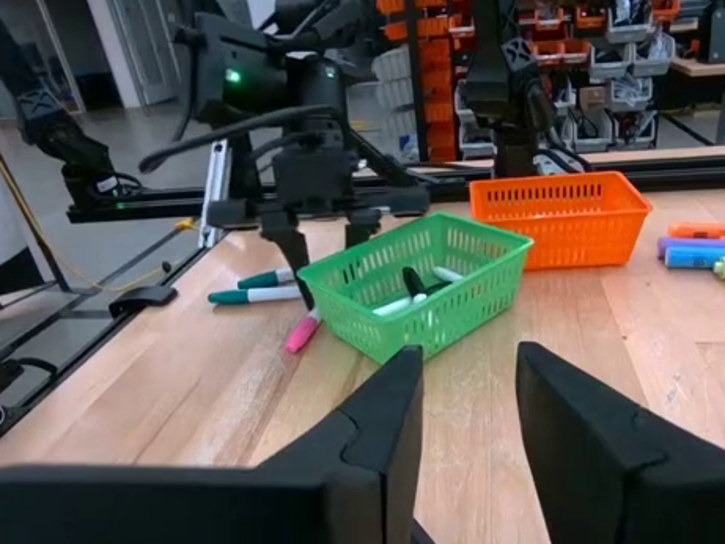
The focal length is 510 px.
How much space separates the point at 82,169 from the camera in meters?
0.737

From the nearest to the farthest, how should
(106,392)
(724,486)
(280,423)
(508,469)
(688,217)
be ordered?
(724,486), (508,469), (280,423), (106,392), (688,217)

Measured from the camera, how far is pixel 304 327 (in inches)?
16.06

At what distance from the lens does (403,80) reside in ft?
8.237

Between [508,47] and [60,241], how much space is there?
2948 mm

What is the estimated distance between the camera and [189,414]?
350 mm

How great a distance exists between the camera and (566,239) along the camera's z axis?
42.6 cm

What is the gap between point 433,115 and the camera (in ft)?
8.282

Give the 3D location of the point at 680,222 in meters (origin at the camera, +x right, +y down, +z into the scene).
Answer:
(0.327, -0.051, 0.494)

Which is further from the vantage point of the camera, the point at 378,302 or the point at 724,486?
the point at 378,302

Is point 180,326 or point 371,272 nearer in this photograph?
point 371,272

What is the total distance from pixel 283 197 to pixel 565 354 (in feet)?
0.743

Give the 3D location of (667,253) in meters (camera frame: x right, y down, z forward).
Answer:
(0.262, -0.016, 0.413)

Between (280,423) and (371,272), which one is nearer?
(280,423)

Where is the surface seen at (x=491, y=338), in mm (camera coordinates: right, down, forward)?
(96, 49, 369)

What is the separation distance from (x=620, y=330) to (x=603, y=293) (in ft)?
0.183

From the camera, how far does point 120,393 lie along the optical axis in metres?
0.385

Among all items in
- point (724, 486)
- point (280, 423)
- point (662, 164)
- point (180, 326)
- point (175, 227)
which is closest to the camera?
point (724, 486)

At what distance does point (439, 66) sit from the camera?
2390mm

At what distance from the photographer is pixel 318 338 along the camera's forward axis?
16.02 inches

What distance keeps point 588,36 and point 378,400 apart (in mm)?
2256

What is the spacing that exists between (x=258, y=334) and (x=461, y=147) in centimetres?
226.9

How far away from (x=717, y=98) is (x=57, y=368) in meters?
2.670
